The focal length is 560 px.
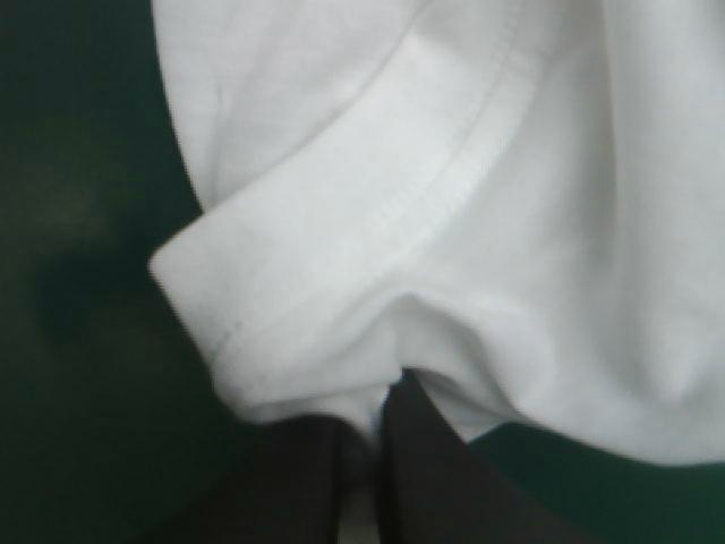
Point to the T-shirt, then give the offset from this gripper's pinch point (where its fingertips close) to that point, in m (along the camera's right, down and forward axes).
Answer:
(452, 203), offset (0.017, -0.040, -0.010)

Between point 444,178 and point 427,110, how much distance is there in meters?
0.013

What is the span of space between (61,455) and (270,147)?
0.264ft

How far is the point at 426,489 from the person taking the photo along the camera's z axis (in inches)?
2.73

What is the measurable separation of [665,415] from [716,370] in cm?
1.4

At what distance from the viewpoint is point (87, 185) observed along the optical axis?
10.4 centimetres

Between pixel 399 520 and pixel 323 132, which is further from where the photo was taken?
pixel 323 132

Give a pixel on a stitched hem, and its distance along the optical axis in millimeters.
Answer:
[433,173], 109 millimeters

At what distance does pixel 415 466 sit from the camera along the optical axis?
0.247 ft

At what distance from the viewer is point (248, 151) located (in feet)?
0.337

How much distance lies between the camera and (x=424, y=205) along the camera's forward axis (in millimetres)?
109

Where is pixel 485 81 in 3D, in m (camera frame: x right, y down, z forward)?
(0.024, -0.031, 0.108)

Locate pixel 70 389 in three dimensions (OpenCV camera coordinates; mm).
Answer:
(-59, 30, 116)

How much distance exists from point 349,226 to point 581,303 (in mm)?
53

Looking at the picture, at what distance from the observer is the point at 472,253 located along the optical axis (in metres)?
0.112

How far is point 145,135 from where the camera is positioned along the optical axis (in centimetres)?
10.2

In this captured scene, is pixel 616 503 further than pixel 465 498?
Yes

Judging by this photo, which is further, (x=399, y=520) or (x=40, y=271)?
(x=40, y=271)

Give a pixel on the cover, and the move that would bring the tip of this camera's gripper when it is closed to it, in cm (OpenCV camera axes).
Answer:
[329,238], offset (-0.7, -3.3, -1.5)

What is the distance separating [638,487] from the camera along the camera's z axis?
0.146 m
